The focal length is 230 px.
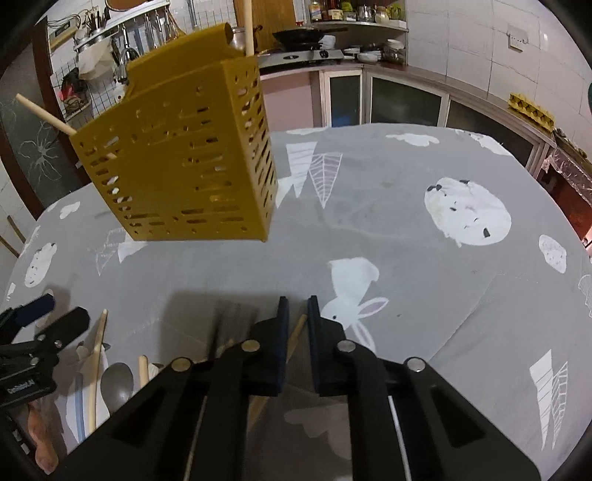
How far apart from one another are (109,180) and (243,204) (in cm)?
11.9

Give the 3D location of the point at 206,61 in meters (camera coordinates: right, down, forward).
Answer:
(-0.072, -0.145, 0.128)

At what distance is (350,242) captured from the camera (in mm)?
161

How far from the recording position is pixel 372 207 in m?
0.18

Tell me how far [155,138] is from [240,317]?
0.12 meters

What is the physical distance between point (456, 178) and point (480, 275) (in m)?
0.12

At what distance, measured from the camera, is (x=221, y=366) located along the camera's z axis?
60mm

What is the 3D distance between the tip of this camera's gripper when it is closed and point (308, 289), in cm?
1.6

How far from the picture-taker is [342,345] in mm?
72

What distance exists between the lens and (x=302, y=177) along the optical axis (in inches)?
8.52

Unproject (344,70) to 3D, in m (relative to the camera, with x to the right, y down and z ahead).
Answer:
(0.259, -0.939, 0.962)

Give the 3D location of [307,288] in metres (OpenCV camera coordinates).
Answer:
(0.007, 0.029, 0.143)

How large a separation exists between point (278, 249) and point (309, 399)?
0.340 ft

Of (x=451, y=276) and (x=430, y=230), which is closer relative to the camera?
(x=451, y=276)

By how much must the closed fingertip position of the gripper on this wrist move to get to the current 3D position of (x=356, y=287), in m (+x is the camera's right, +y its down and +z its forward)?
(0.036, -0.008, 0.009)

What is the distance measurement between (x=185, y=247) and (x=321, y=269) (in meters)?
0.12

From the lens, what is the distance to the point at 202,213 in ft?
0.52

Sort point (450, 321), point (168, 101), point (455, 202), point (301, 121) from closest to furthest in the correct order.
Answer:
point (168, 101)
point (450, 321)
point (455, 202)
point (301, 121)

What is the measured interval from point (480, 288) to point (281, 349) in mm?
146

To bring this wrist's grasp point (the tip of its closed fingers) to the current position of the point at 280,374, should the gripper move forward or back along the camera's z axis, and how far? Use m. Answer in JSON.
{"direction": "back", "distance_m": 0.065}

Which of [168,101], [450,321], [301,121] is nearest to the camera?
[168,101]

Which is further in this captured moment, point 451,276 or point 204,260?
point 204,260

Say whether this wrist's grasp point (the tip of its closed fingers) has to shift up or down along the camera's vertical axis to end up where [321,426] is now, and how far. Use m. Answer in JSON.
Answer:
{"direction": "down", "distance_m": 0.057}

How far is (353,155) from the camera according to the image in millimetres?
231

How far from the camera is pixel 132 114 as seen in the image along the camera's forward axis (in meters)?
0.09

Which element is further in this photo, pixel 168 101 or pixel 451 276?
pixel 451 276

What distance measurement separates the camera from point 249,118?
0.411 ft
